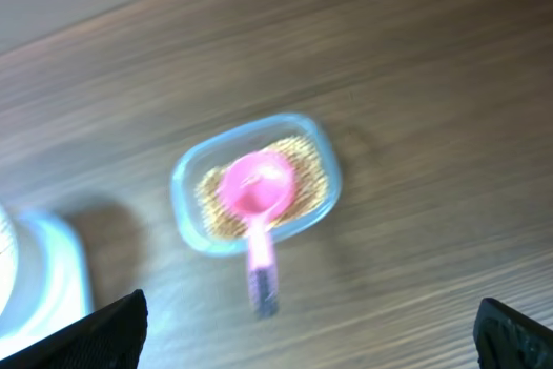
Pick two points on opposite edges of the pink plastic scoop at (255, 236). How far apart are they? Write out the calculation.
Actual span ≈ 17.6 cm
Endpoints: (255, 152), (255, 311)
Span in pixels = 311 - 152 = 159 px
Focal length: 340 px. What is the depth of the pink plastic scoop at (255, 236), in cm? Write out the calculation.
Distance = focal length * actual span / span in pixels = 340 * 17.6 / 159 = 37.6 cm
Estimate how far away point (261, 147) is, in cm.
37.6
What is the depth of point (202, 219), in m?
0.36
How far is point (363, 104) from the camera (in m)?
0.42
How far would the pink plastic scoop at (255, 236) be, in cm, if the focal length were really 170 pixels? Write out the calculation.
Distance = focal length * actual span / span in pixels = 170 * 17.6 / 159 = 18.8 cm
